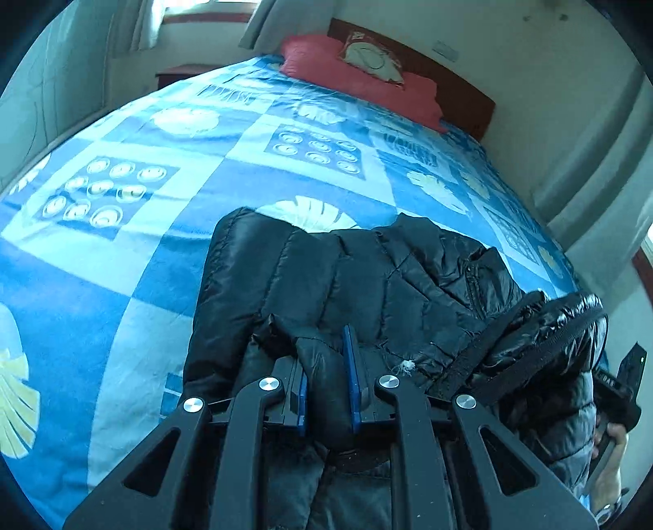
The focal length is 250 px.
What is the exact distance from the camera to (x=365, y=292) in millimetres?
169

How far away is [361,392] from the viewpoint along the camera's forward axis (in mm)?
72

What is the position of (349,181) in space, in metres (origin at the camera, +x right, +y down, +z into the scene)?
(0.026, -0.123, 0.324)

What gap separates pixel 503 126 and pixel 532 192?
0.566m

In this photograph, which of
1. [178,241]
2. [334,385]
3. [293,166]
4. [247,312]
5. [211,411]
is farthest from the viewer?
[293,166]

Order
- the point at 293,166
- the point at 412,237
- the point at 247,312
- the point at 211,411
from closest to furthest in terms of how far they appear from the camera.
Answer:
the point at 211,411 → the point at 247,312 → the point at 412,237 → the point at 293,166

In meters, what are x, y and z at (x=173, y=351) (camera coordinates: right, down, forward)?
(-0.092, 0.047, 0.120)

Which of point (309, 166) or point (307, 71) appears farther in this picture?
point (307, 71)

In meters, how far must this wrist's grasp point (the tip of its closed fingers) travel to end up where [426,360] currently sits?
0.086

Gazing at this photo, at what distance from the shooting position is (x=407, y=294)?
190 mm

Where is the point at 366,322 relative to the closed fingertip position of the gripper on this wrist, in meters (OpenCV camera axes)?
(0.023, -0.002, 0.028)

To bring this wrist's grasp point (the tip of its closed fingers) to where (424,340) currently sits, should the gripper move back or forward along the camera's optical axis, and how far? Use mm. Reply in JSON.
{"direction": "forward", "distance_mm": 45}

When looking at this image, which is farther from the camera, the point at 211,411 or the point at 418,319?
the point at 418,319

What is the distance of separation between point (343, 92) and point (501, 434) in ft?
3.454

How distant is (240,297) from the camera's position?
11.3 cm

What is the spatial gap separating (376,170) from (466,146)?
3.249ft

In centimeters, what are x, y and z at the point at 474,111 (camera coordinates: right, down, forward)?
(86.8, -96.7, 108.7)

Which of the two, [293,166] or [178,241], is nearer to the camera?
[178,241]

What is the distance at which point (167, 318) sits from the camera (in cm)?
13.0

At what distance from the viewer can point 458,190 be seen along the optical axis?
0.479 m

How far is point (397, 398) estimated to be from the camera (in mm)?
68

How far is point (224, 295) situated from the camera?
110mm

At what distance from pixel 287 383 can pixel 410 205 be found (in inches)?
12.76

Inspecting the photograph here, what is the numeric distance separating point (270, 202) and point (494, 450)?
0.252 meters

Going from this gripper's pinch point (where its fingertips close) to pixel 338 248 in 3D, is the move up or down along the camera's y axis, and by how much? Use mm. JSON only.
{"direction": "up", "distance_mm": 52}

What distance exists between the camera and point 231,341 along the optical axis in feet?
0.332

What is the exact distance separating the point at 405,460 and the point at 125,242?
0.216 m
